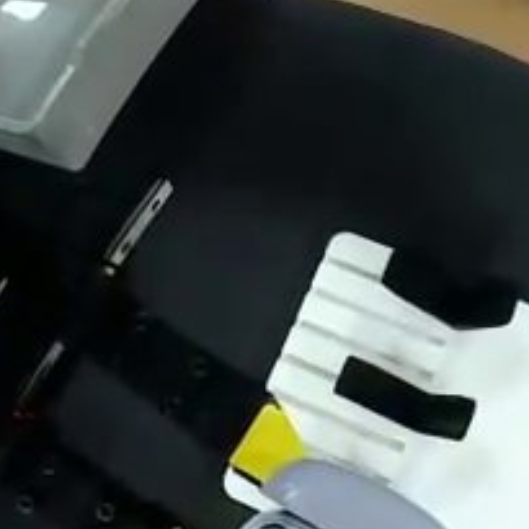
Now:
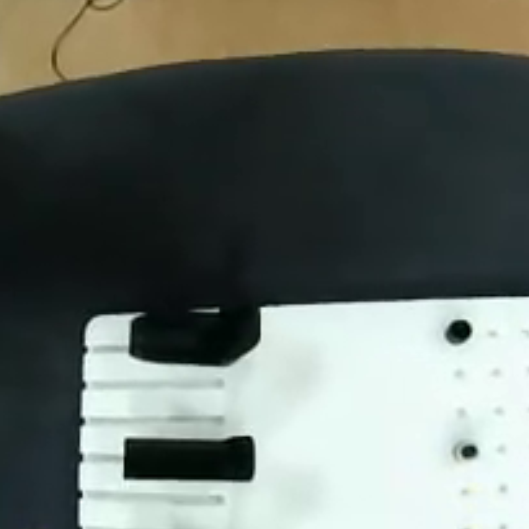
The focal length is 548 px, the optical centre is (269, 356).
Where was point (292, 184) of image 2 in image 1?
out of view
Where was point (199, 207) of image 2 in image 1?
[467, 180]
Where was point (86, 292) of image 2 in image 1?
[330, 207]
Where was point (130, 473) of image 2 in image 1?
[340, 389]
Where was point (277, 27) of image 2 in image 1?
[496, 36]
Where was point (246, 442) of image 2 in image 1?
[465, 404]
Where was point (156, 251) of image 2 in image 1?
[416, 200]
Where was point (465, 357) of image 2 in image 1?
out of view
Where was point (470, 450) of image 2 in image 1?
out of view
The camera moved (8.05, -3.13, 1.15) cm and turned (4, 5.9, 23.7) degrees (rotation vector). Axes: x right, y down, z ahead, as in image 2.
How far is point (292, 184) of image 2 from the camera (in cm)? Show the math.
In image 1: out of view, so can't triangulate
Estimated depth ≈ 30.5 cm
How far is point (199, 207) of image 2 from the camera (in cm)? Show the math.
In image 1: (467, 180)
Lens distortion: too large to triangulate
Estimated depth ≈ 30.9 cm
